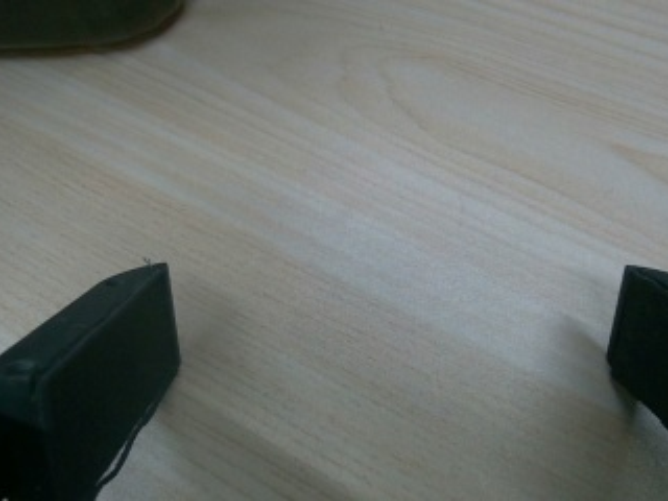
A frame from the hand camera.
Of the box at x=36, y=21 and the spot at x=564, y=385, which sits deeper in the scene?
The box at x=36, y=21.

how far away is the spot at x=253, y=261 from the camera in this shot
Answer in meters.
0.109 m.

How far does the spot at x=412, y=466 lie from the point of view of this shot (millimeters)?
87 mm.

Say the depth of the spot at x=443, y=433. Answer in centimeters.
9.0 cm.

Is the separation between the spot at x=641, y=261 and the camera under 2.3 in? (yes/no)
No.

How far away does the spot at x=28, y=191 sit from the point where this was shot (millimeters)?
121 mm.

